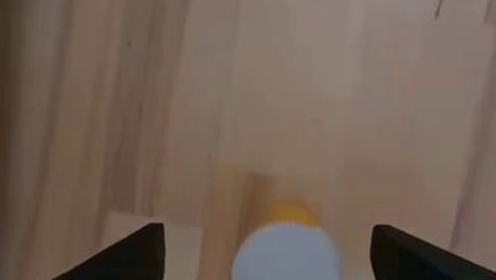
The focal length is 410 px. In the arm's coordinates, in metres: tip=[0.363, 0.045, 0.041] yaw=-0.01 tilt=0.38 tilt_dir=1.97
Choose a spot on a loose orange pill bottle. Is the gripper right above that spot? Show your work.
Loose orange pill bottle: pixel (288, 275)
Going straight down, the gripper lands at: (277, 246)
Gap right in the picture ~ 0.003 m
Gap up in the picture ~ -0.006 m
Picture right, in the arm's axes = (cos(yaw), sin(yaw)) = (cos(-0.01), sin(-0.01)) = (1.000, -0.010)
Picture up, in the arm's axes = (-sin(yaw), cos(yaw)) = (0.010, 1.000)
Move = gap right * picture right + gap up * picture up = 0.003 * (1.000, -0.010) + (-0.006) * (0.010, 1.000) = (0.003, -0.006) m
Target = tip + move = (0.363, 0.045) + (0.003, -0.006) = (0.366, 0.039) m
Distance to move = sqrt(0.003**2 + (-0.006)**2) = 0.007 m
Lined up (within 0.02 m)? 0.007 < 0.02, so yes
